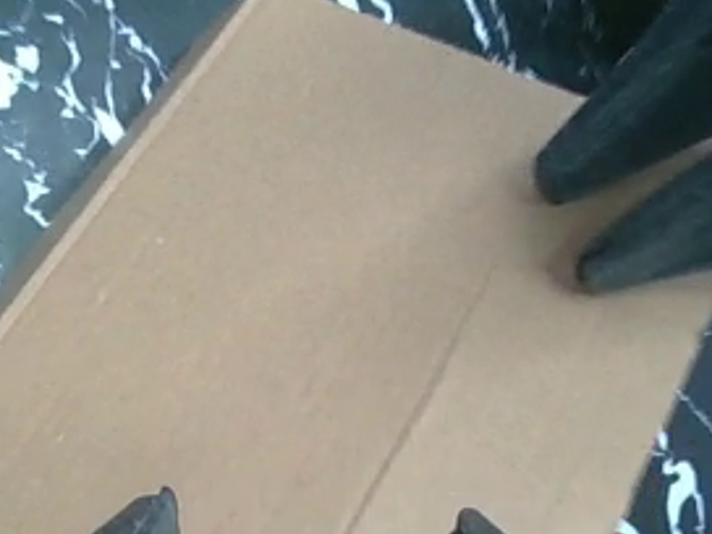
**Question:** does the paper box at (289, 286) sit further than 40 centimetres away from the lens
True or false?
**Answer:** False

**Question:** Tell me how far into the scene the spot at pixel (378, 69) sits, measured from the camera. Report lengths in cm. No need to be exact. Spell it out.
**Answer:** Twenty-seven centimetres

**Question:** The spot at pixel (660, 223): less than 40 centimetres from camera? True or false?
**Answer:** True

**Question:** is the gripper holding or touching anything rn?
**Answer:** Not clear; nothing visibly gripped

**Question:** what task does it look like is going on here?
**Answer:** It's not clear from this frame, but the camera is positioned over a plain cardboard surface, possibly a box.

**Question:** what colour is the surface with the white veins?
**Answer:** Black or dark grey

